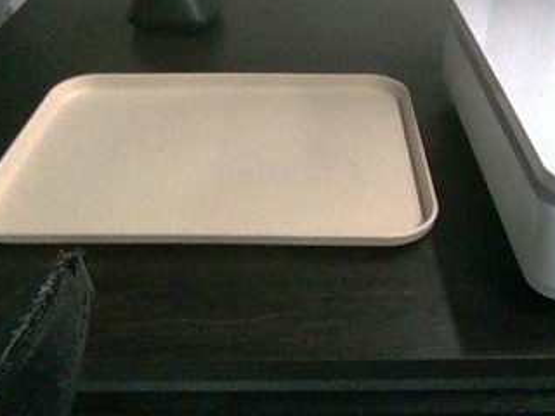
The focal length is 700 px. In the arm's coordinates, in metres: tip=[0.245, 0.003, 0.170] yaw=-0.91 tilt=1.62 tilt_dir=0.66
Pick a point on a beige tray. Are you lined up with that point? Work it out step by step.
Beige tray: at (125, 158)
Spot straight below the gripper: below the picture
Error right in the picture ≈ -0.145 m
Error up in the picture ≈ 0.369 m
Picture right, in the arm's axes = (cos(yaw), sin(yaw)) = (cos(-0.91), sin(-0.91)) = (0.614, -0.790)
Picture up, in the arm's axes = (-sin(yaw), cos(yaw)) = (0.790, 0.614)
Move = error right × picture right + error up × picture up = -0.145 × (0.614, -0.790) + 0.369 × (0.790, 0.614) = (0.202, 0.341) m
New position = tip + move = (0.245, 0.003) + (0.202, 0.341) = (0.447, 0.344) m
Distance to move = √(0.202² + 0.341²) = 0.396 m
Lined up (within 0.02 m)? 0.396 ≥ 0.02, so no
